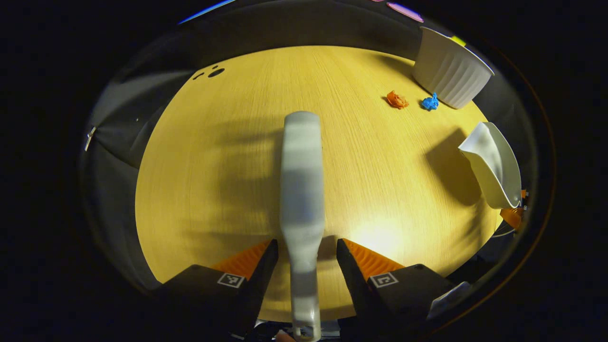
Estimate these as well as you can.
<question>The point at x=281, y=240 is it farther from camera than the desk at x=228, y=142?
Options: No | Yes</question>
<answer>No</answer>
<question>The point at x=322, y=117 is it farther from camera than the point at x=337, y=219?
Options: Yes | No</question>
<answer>Yes</answer>
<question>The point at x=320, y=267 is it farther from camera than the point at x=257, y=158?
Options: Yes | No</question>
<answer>No</answer>
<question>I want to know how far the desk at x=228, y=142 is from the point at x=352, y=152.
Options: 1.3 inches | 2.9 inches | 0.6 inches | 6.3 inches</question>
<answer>6.3 inches</answer>
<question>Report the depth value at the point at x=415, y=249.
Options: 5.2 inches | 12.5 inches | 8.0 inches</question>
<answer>5.2 inches</answer>
